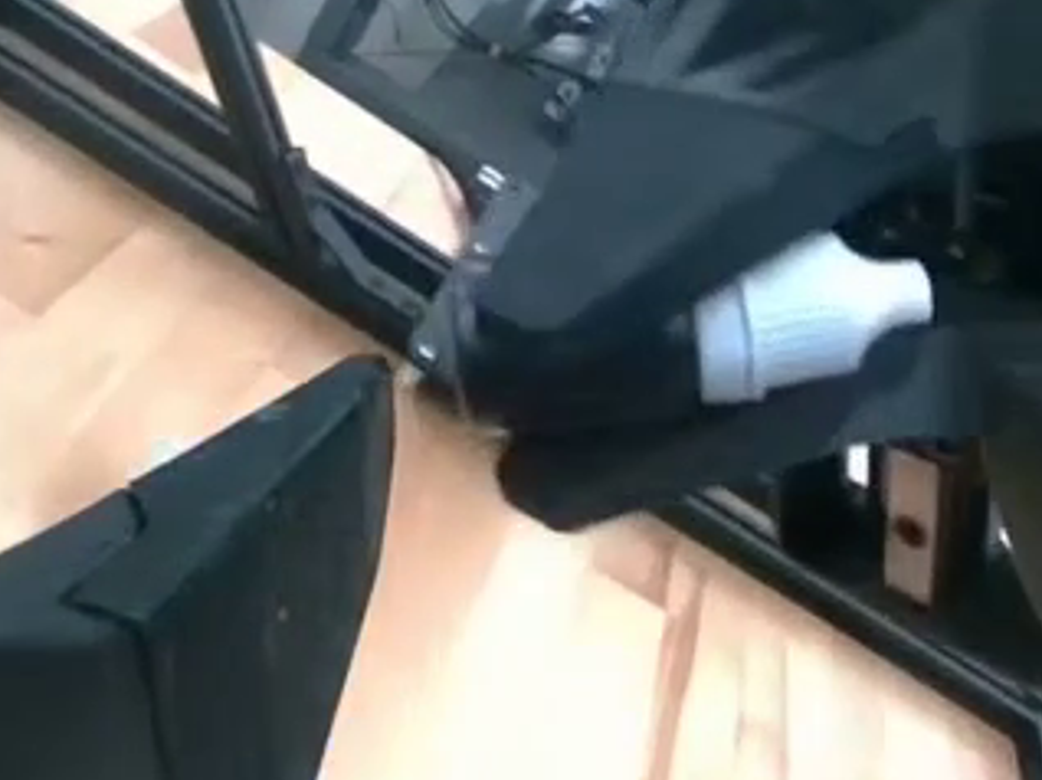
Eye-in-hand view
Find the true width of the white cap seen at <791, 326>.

Roughly 14 mm.

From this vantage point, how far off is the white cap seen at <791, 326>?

Roughly 105 mm.

